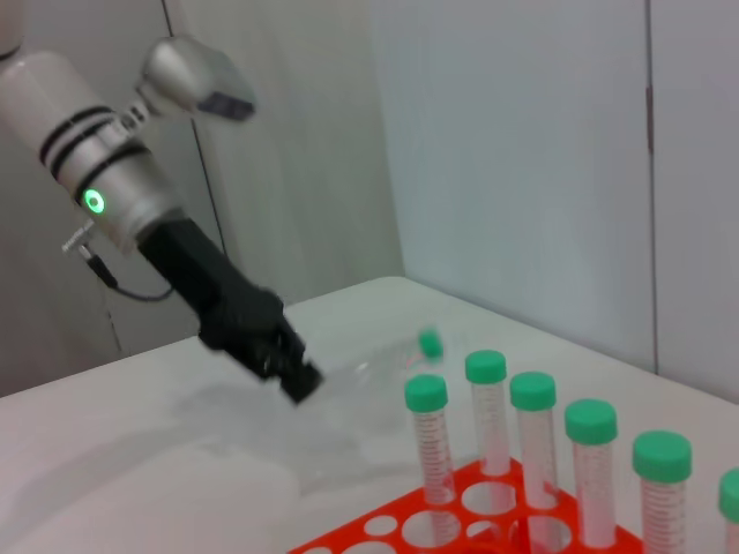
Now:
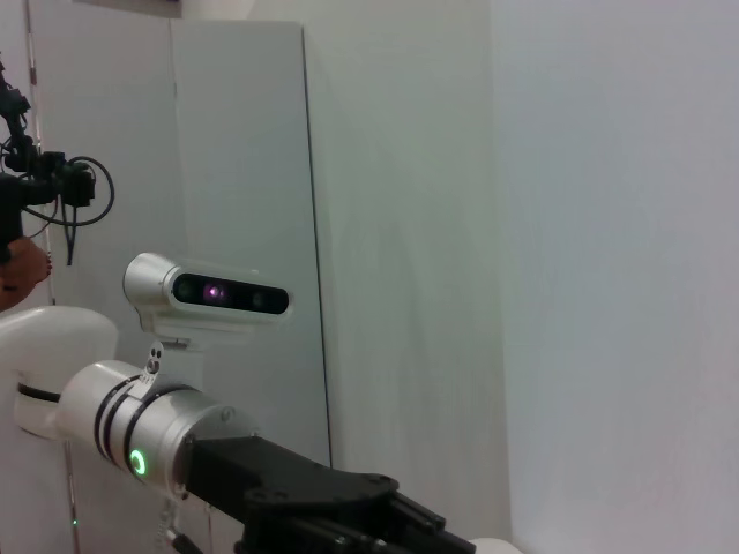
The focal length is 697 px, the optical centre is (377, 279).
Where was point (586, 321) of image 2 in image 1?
[450, 47]
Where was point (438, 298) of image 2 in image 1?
[309, 72]
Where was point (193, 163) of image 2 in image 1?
out of view
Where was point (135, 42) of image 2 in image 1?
out of view
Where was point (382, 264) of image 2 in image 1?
[247, 49]
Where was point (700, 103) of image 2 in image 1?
out of view
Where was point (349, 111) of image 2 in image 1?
out of view
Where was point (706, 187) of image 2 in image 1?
out of view
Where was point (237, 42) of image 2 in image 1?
out of view
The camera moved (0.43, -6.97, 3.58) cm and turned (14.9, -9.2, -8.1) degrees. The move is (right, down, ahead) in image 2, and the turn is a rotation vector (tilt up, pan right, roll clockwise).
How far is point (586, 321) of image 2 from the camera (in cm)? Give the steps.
Same point in image 1: (450, 47)
Lens distortion: small
With the camera's turn undone = (450, 47) rotated by (-14.9, 9.2, 8.1) degrees = (579, 252)
Shift in y = 252 - 321 = -69 px
Pixels from centre = 252 - 279 = -27 px
Depth = (focal length * move down - pixels from centre * move ahead) / shift = (697 * (-6.97) - (-27) * 3.58) / (-69) = (-4858.09 - (-96.66)) / (-69) = -4761.43 / (-69) = 69.0 cm
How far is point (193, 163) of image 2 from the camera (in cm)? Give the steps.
Same point in image 1: out of view, so can't triangulate
Depth ≈ 182.1 cm
